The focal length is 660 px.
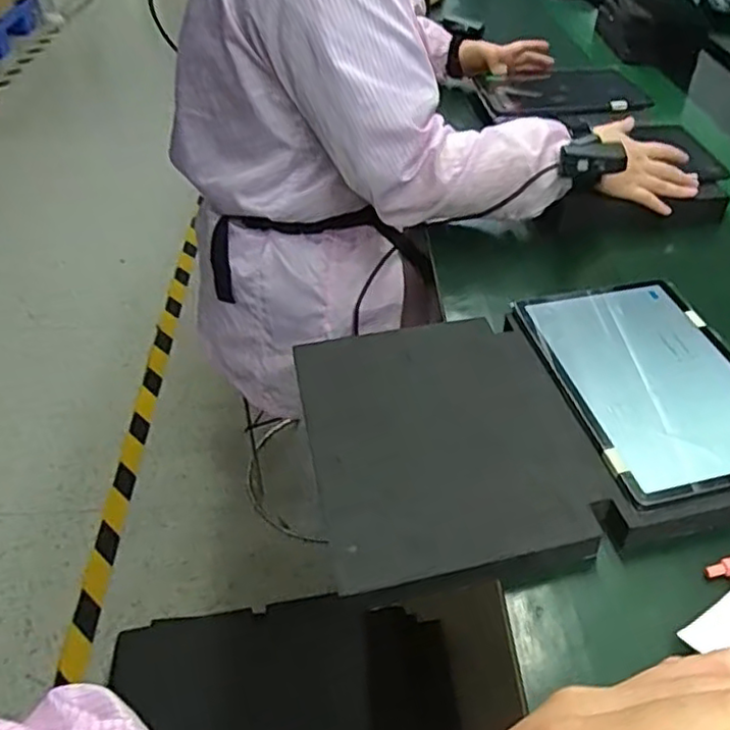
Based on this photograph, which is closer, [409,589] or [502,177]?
[409,589]

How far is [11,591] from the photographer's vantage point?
1.365 m

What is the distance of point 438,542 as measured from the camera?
1.446 ft

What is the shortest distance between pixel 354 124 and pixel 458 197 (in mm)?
134

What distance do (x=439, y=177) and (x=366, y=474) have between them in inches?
15.11

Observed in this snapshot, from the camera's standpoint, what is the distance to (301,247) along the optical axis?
0.935 m

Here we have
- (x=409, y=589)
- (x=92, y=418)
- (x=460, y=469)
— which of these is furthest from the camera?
(x=92, y=418)

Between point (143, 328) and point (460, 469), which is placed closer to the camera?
point (460, 469)

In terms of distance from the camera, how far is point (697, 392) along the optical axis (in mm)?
540

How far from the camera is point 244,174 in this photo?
898 millimetres

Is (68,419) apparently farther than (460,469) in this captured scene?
Yes

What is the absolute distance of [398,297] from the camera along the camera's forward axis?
0.926m

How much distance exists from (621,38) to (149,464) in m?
1.353

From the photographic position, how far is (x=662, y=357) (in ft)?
1.883

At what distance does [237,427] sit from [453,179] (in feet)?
3.339

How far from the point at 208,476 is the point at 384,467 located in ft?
3.584

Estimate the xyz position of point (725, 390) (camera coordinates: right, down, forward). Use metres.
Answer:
(0.310, 0.022, 0.536)

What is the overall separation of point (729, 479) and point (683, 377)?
0.117 m

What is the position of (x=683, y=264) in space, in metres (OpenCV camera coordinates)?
(0.372, -0.116, 0.741)

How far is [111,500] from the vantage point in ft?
4.911

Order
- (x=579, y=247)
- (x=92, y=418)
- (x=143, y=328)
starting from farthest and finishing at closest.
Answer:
(x=143, y=328)
(x=92, y=418)
(x=579, y=247)

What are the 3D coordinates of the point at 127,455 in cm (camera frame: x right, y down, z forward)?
(-53.4, 21.2, 159.0)

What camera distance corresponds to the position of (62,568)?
138.0cm
